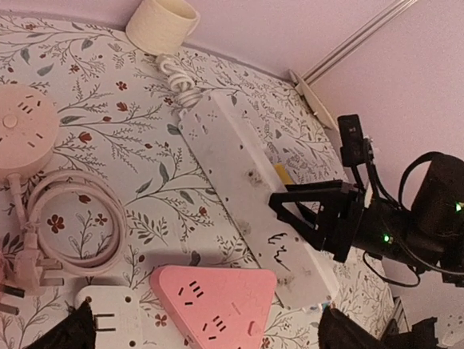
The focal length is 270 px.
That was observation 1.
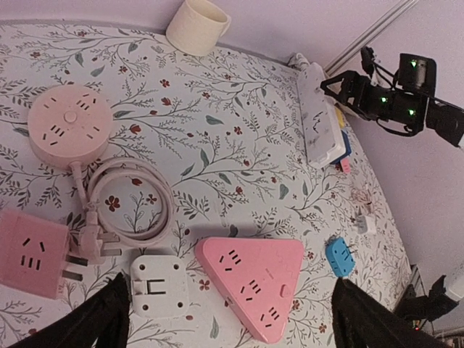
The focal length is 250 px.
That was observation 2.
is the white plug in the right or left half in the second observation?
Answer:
left
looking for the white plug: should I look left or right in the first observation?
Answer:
left
